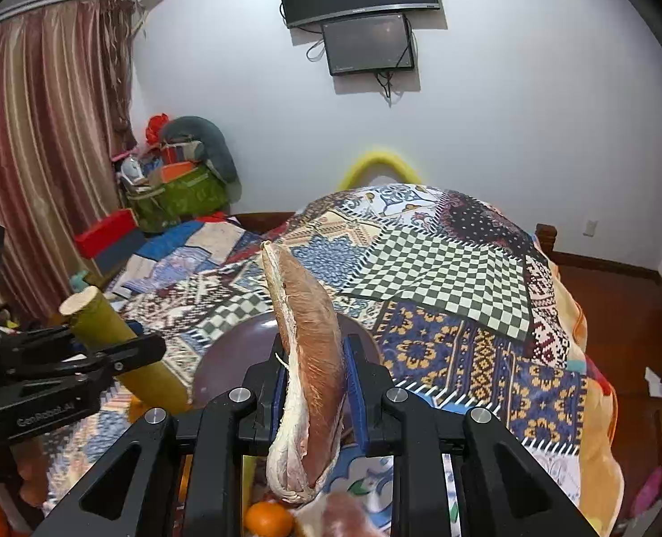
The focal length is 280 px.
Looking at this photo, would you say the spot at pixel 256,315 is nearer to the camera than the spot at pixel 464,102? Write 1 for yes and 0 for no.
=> 1
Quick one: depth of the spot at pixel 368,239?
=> roughly 48.7 cm
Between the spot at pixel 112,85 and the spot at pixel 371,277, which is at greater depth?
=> the spot at pixel 112,85
